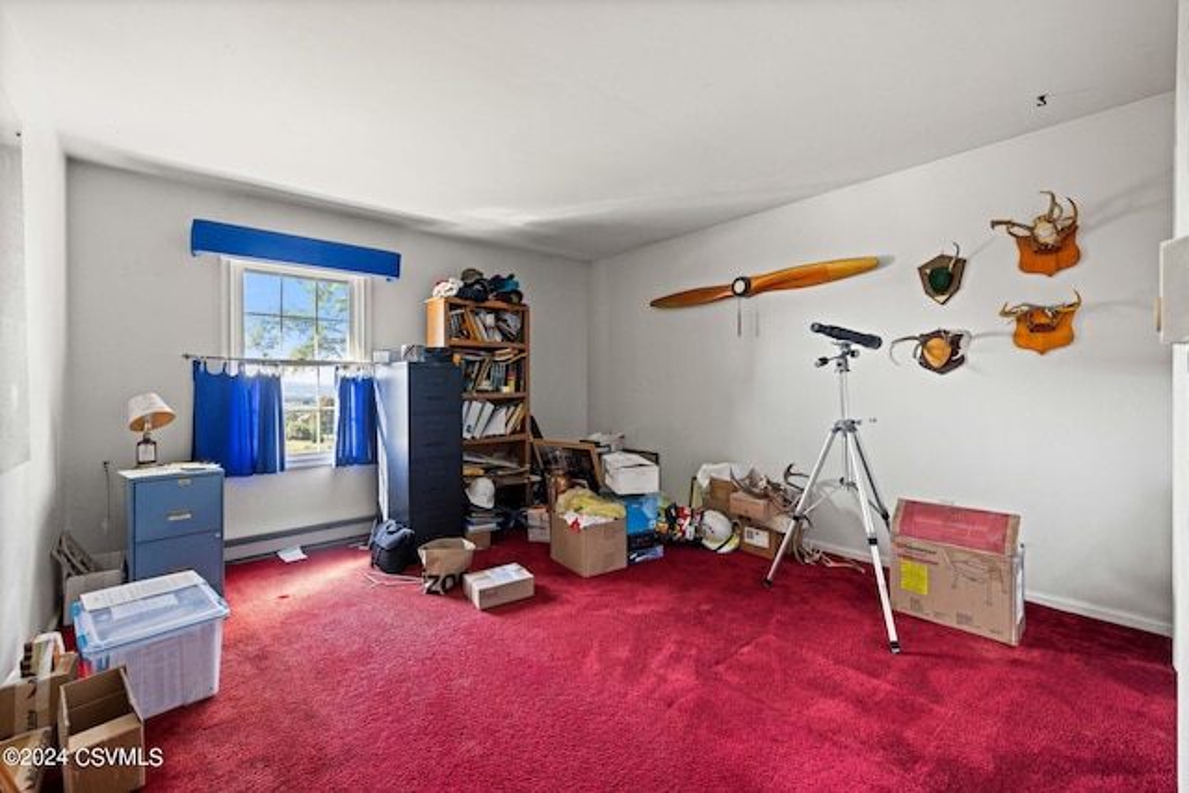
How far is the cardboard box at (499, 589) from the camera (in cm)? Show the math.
Edges: (465, 593), (533, 576)
Actual size ≈ 36.1 cm
Size in the image = √((533 − 465)² + (593 − 576)²) = 70 px
Focal length ≈ 530 px
Distance = focal length × actual size ÷ size in the image = 530 × 36.1 ÷ 70 = 273.3 cm
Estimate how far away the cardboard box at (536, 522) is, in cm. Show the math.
Edges: (537, 506), (538, 543)
Actual size ≈ 26.1 cm
Size in the image = √((538 − 537)² + (543 − 506)²) = 37 px
Distance = focal length × actual size ÷ size in the image = 530 × 26.1 ÷ 37 = 373.9 cm
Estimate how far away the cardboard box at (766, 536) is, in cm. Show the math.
Edges: (739, 535), (801, 535)
Actual size ≈ 39.0 cm
Size in the image = 801 − 739 = 62 px
Distance = focal length × actual size ÷ size in the image = 530 × 39.0 ÷ 62 = 333.4 cm
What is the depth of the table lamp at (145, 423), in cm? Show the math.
Edges: (151, 392), (151, 465)
Actual size ≈ 38.7 cm
Size in the image = 465 − 392 = 73 px
Distance = focal length × actual size ÷ size in the image = 530 × 38.7 ÷ 73 = 281.0 cm
